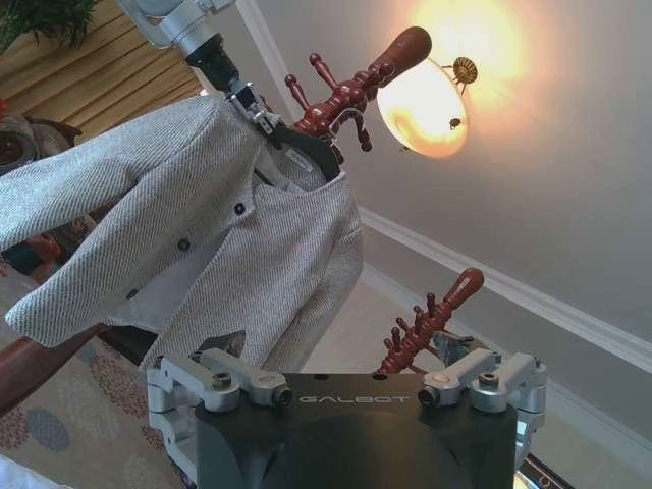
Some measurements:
camera distance: point (388,36) less than point (555,293)? (Y/N)
Y

Tell me how far into the scene point (74,418) sits, measured from the camera. Use meters. Roughly is fine.
2.1 m, roughly.

the depth at point (508,148)? Use meters. Roughly is fine.
Point (508,148) sits about 2.2 m away.

how far apart point (80,425) and point (555,293)
Use meters. Roughly is fine.
3.0 m or so.

From the camera's point of view, which is nearer: point (62,79) or point (550,279)?
Point (550,279) is in front.

the camera and point (80,425) more than 5 m apart? (Y/N)
N

Measure point (74,418) to point (62,79), straight line. Use meters. Roughly is fine.
About 3.5 m apart.

